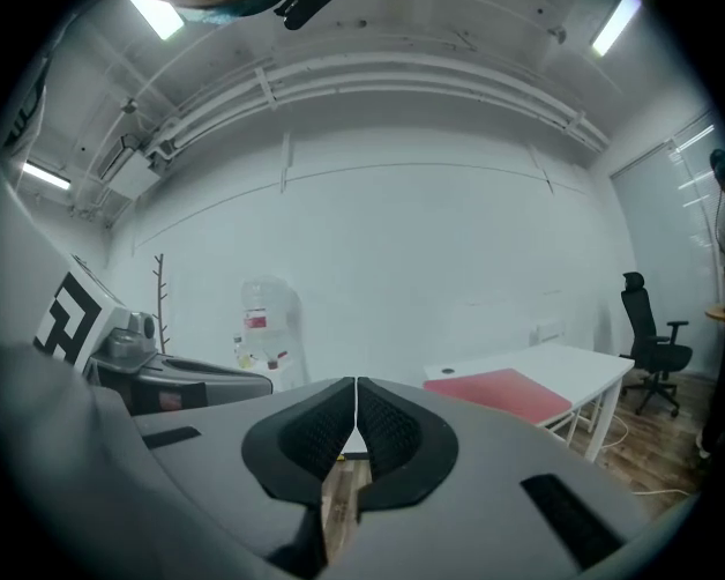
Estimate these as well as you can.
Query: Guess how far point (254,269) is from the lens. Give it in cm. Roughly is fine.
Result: 110 centimeters
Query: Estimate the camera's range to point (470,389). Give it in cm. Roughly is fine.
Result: 55 centimeters
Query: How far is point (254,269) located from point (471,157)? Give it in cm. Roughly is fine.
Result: 191 centimeters
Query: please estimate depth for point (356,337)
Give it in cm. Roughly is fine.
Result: 104 centimeters
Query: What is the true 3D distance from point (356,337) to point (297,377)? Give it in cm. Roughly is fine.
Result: 43 centimeters
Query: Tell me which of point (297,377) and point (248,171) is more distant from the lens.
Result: Point (248,171)
